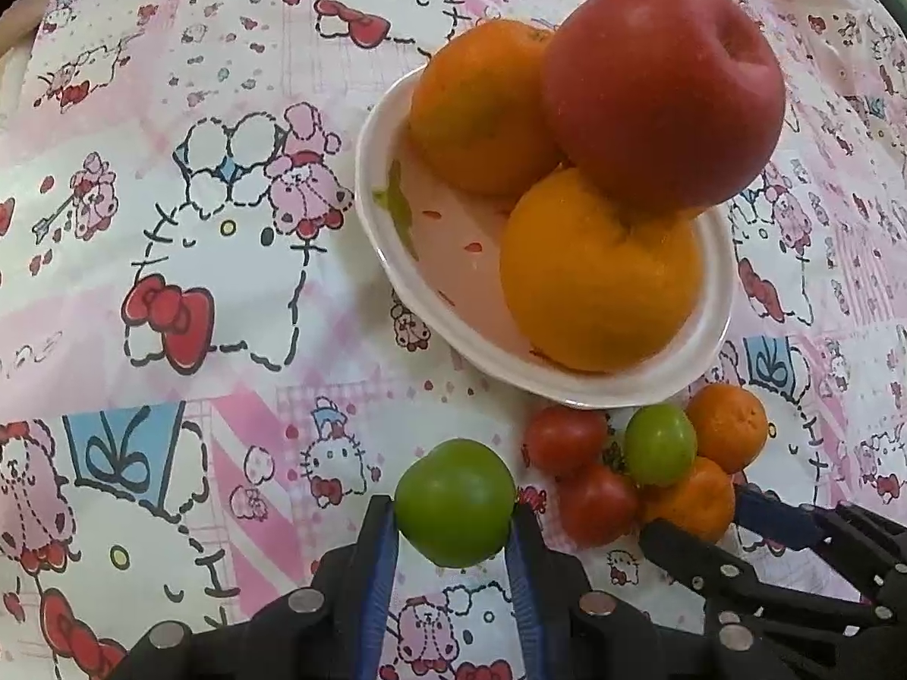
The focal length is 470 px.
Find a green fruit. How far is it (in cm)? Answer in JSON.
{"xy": [456, 502], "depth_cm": 10.8}
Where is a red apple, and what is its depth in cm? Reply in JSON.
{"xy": [665, 78], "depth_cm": 9.1}
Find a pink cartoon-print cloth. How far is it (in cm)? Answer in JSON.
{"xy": [159, 335], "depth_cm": 14.9}
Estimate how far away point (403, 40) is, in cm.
21.4
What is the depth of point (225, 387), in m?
0.16
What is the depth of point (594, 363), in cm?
17.2
